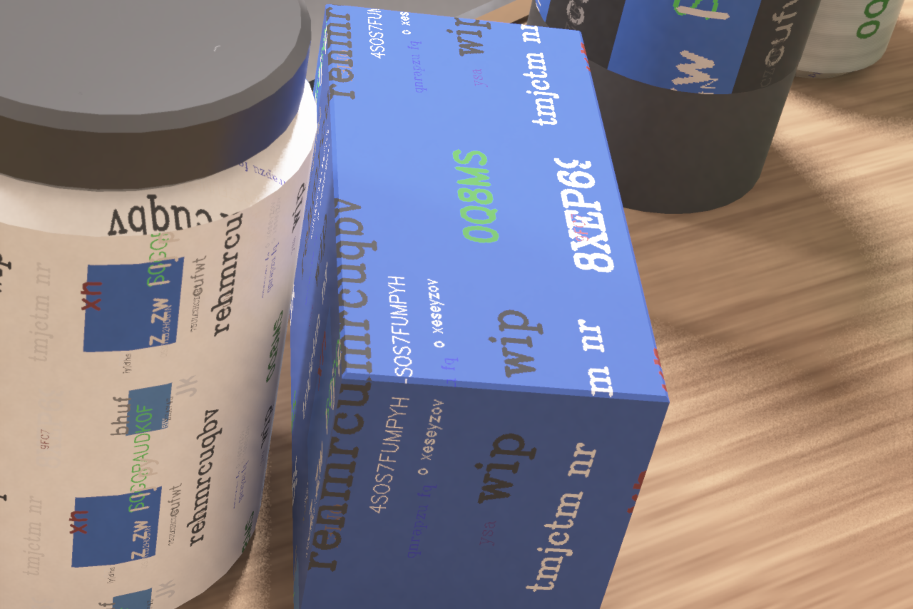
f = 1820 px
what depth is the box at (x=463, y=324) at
33.2 cm
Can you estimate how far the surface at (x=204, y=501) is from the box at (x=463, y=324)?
6.1 cm
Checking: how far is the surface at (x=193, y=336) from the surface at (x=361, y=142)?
7.5 cm
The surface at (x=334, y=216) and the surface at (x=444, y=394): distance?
5.0 cm
